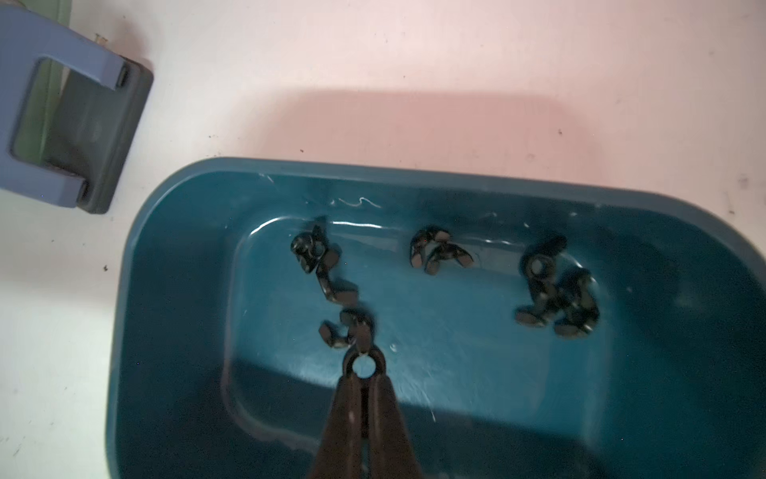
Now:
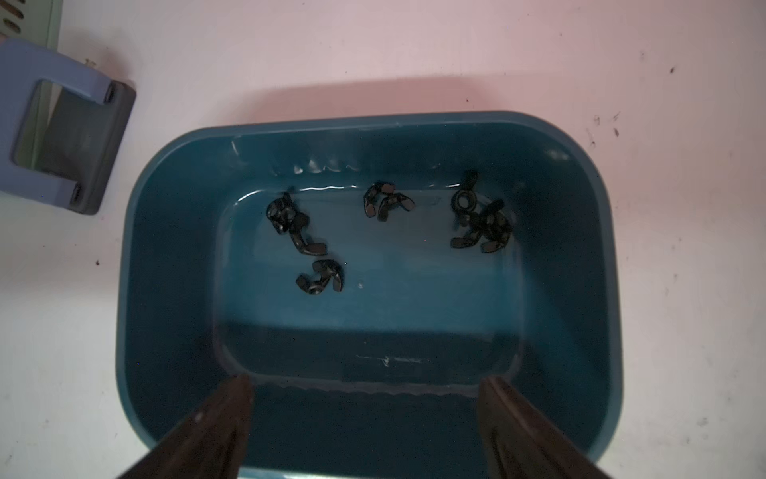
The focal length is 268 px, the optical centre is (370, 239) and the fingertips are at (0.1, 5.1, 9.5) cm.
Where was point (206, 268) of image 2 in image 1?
[219, 300]
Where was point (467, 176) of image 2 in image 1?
[548, 240]
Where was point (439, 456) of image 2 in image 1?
out of view
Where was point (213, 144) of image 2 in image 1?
[234, 172]
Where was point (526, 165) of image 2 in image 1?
[643, 248]
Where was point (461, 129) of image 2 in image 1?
[556, 200]
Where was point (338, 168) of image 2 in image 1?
[382, 207]
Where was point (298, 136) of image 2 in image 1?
[338, 180]
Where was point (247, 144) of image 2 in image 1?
[274, 178]
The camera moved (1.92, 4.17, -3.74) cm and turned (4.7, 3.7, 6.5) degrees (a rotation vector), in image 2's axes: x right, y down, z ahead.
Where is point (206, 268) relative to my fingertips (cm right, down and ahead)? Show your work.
In image 1: (219, 300)
Lens distortion: small
With the camera's turn undone = (219, 300) rotated by (-4.7, -3.7, -6.5) degrees = (201, 346)
Disparity in y = 346 - 268 = 78 px
Pixels from centre = 346 - 239 = 107 px
Depth = (focal length * move down - pixels from centre * move ahead) / disparity = (268 * 4.17 - 107 * (-3.74)) / 78 = (1117.56 - (-400.18)) / 78 = 1517.74 / 78 = 19.5 cm
Right of the camera = (x - centre x) * depth / focal length = (206 - 370) * 19.5 / 268 = -11.9 cm
Down from the camera = (y - centre y) * depth / focal length = (268 - 239) * 19.5 / 268 = 2.1 cm
Offset = (right, down, depth) - fingertips = (-11.9, 2.1, 19.5) - (0.1, 5.1, 9.5) = (-12.0, -3.0, 10.0) cm
Is that point where the fingertips would close? no
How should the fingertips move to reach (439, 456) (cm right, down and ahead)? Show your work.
In image 1: out of view, so can't triangulate
Depth by eye: about 13.4 cm
Right of the camera: about 3.5 cm
Down from the camera: about 10.1 cm
Offset = (right, down, depth) - fingertips = (3.5, 10.1, 13.4) - (0.1, 5.1, 9.5) = (3.4, 5.0, 3.9) cm
Is that point where the fingertips would close? no
